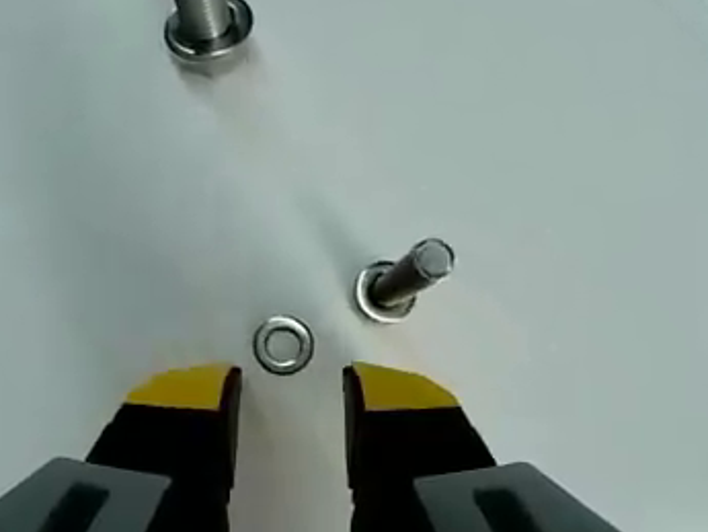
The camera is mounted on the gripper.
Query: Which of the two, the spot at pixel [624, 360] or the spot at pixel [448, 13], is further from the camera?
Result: The spot at pixel [448, 13].
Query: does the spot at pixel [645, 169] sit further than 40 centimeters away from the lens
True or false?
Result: False.
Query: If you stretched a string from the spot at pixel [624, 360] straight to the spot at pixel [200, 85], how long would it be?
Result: Approximately 21.0 centimeters.
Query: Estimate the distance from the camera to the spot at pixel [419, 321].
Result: Approximately 14.7 centimeters.
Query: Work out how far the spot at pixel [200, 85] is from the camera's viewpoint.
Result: Approximately 15.4 centimeters.
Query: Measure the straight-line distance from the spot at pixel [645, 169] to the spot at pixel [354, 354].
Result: Approximately 16.3 centimeters.
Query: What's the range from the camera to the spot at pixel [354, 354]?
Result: Approximately 14.2 centimeters.
